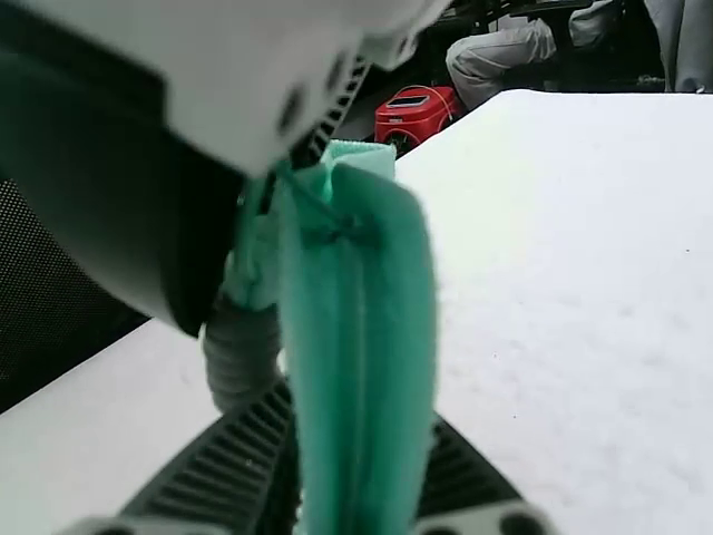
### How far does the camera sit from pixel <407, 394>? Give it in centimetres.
8.7 cm

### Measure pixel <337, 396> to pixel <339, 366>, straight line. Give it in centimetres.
0.5 cm

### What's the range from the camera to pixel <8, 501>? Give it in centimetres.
33.5 cm

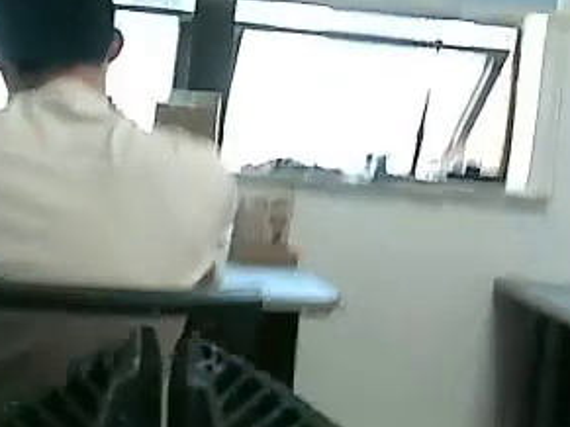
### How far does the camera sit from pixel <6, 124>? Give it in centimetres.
95.2 cm

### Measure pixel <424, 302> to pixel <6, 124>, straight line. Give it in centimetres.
186.6 cm

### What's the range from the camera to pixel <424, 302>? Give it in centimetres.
263.8 cm

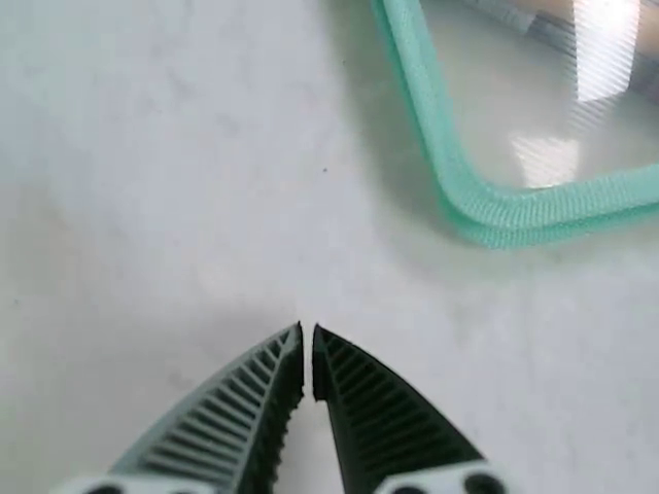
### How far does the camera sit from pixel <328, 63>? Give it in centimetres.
19.2 cm

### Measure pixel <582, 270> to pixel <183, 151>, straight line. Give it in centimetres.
16.5 cm

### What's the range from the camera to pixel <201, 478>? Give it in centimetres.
8.1 cm

